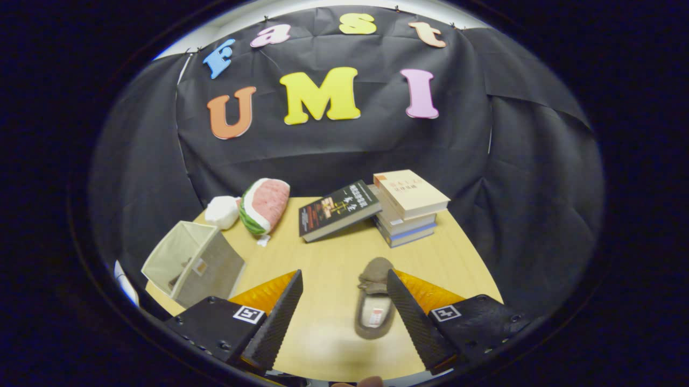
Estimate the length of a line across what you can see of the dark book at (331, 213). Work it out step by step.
Real span ≈ 26.2 cm
Edge pixels: (298, 229), (374, 194)
Span in the image = √((374 - 298)² + (229 - 194)²) = 84 px
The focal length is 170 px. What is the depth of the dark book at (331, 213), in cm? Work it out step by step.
Depth = focal length × real span / span in the image = 170 × 26.2 / 84 = 53.0 cm
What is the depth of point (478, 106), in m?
0.607
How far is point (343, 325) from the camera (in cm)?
24.5
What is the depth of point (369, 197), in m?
0.514
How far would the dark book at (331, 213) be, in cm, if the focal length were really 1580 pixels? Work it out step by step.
Depth = focal length × real span / span in the image = 1580 × 26.2 / 84 = 492.8 cm
